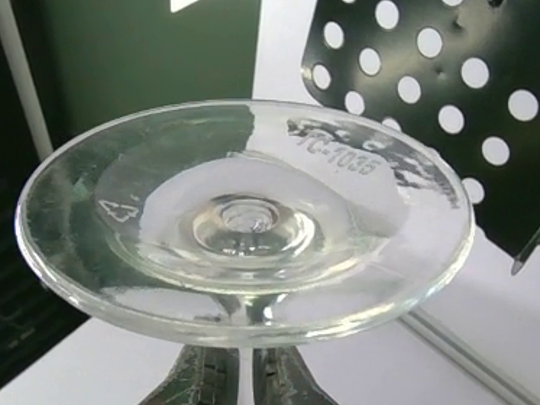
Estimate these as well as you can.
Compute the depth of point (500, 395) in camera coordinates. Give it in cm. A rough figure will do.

96 centimetres.

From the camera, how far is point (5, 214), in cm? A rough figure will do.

232 centimetres.

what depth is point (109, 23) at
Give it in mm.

1870 millimetres.

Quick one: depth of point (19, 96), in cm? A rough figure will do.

206 centimetres.

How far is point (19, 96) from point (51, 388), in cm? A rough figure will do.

138 centimetres.

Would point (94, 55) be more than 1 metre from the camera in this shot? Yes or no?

Yes.

